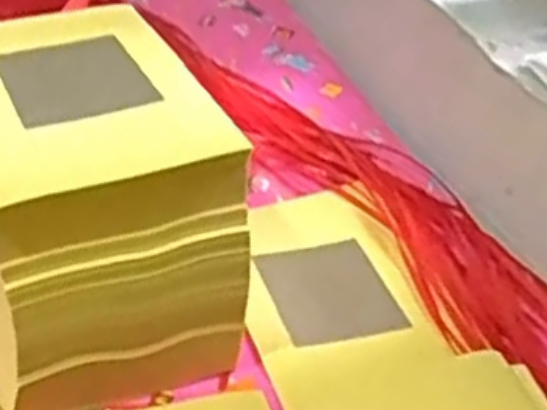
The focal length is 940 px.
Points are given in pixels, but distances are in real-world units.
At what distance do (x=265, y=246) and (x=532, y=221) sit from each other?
20.4 centimetres

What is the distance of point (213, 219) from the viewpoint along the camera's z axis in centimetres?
56.6

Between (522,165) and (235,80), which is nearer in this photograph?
(522,165)

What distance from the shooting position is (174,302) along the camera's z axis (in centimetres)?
58.6

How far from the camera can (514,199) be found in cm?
73.7

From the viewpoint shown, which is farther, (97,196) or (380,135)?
(380,135)

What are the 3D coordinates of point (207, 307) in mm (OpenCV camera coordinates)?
(-42, 65, 602)

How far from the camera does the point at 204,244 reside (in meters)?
0.569

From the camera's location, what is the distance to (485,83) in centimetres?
76.4

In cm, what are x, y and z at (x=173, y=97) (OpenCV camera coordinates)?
(-6.4, -6.8, 59.7)

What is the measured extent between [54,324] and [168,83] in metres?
0.171

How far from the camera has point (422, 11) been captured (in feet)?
2.824

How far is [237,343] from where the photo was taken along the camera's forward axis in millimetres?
653

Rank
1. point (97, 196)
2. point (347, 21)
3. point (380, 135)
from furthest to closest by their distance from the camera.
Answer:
1. point (347, 21)
2. point (380, 135)
3. point (97, 196)

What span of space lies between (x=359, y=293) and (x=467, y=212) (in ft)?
0.439

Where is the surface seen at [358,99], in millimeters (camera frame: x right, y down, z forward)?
(84, -106, 950)

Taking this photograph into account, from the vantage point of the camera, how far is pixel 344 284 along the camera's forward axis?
714mm

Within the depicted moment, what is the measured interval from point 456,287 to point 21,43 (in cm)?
36.4

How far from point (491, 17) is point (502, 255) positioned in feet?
0.671

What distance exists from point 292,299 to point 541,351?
0.578ft

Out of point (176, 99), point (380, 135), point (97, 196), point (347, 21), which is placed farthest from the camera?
point (347, 21)

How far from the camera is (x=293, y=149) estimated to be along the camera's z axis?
0.841m
